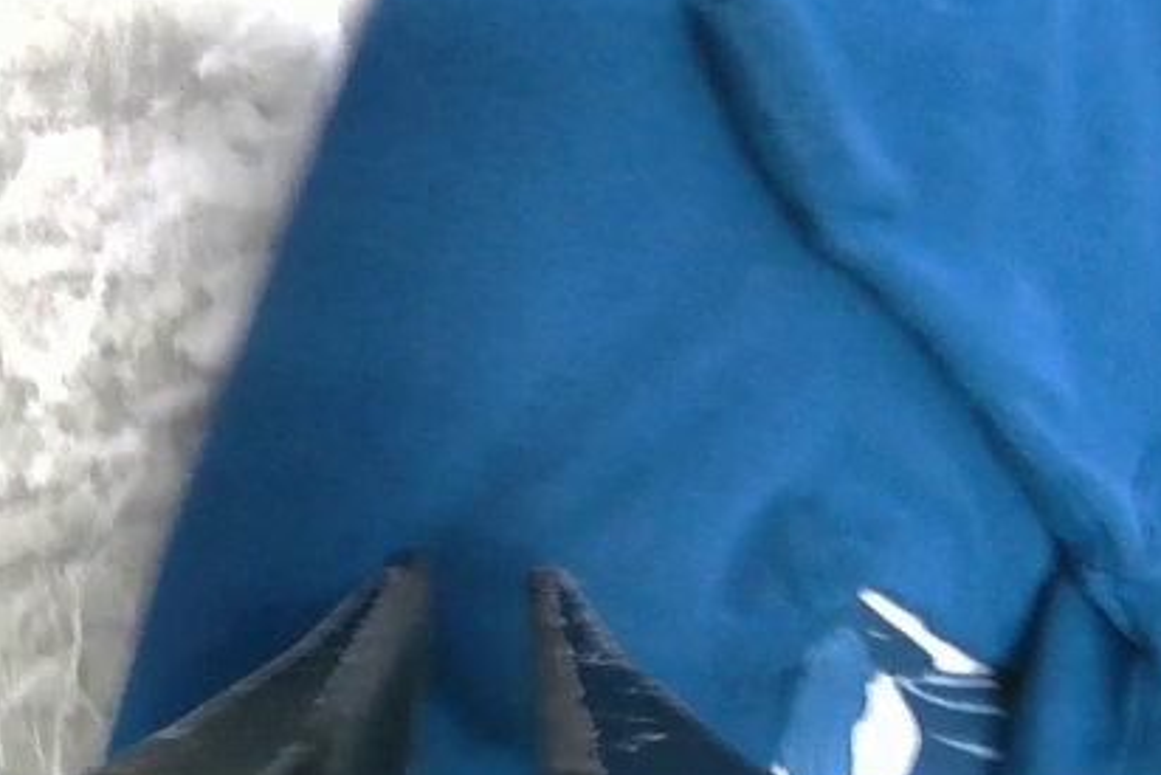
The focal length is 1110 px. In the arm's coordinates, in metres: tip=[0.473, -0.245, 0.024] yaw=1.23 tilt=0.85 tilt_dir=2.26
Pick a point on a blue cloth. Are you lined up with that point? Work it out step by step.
Blue cloth: pixel (852, 184)
Where the gripper would land, going straight down: (463, 585)
Error right in the picture ≈ 0.058 m
Error up in the picture ≈ 0.056 m
Picture right, in the arm's axes = (cos(yaw), sin(yaw)) = (cos(1.23), sin(1.23)) = (0.334, 0.942)
Picture up, in the arm's axes = (-sin(yaw), cos(yaw)) = (-0.942, 0.334)
Move = error right * picture right + error up * picture up = 0.058 * (0.334, 0.942) + 0.056 * (-0.942, 0.334) = (-0.033, 0.073) m
Target = tip + move = (0.473, -0.245) + (-0.033, 0.073) = (0.440, -0.172) m
Length of the move = sqrt((-0.033)^2 + 0.073^2) = 0.080 m
Lined up (within 0.02 m)? 0.080 >= 0.02, so no
